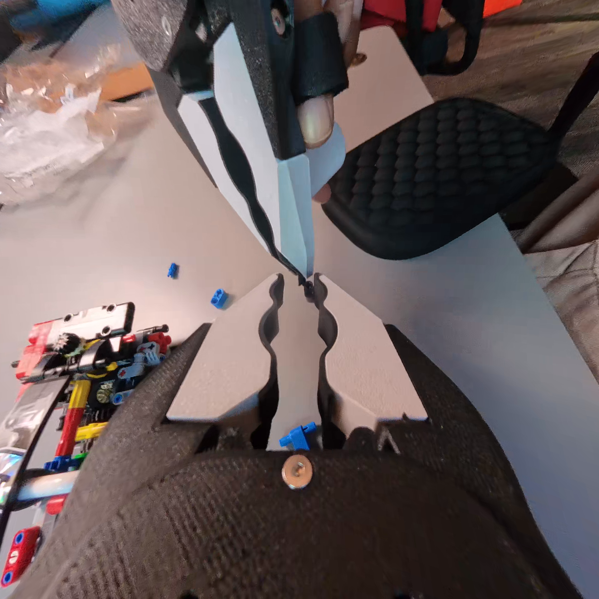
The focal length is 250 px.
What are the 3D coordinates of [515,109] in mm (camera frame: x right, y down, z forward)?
(1025, -902, 1190)

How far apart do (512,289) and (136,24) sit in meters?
0.244

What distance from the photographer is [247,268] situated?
222mm

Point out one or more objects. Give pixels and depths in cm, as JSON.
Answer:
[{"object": "black chair", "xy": [437, 181], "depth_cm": 19.6}, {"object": "part-built Lego model", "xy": [81, 372], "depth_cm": 14.6}]

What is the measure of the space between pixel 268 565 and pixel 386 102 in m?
0.377

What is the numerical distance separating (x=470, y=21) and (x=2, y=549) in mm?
1233

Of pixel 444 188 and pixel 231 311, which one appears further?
pixel 444 188

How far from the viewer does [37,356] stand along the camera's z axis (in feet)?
0.533

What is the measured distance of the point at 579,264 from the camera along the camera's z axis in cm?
17.1

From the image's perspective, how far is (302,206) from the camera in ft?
0.375

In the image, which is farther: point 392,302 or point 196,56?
point 392,302

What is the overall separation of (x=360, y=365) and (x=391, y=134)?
9.38 inches

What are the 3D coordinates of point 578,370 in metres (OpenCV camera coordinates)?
(0.157, 0.040, 0.142)

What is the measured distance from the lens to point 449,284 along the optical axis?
0.179m

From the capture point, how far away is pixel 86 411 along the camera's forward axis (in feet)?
0.544

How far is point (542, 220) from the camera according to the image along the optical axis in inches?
8.97

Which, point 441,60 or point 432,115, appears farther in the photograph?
point 441,60

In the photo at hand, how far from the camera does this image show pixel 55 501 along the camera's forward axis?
0.361 feet
